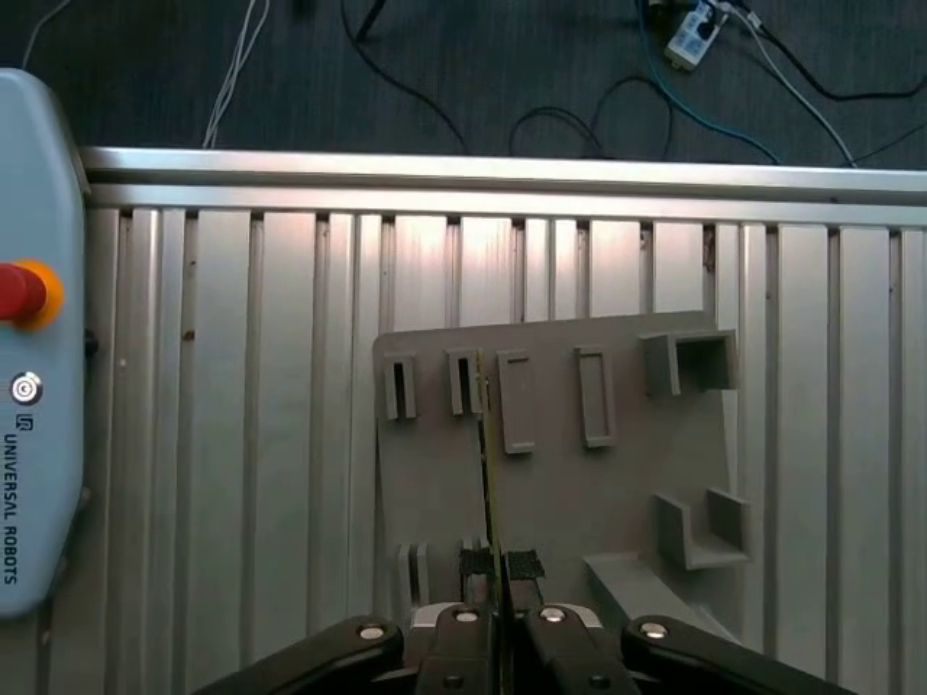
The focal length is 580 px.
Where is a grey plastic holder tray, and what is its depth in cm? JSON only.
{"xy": [613, 484], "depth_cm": 34.0}
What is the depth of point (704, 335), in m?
0.307
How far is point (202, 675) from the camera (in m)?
0.337
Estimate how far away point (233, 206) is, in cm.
34.7
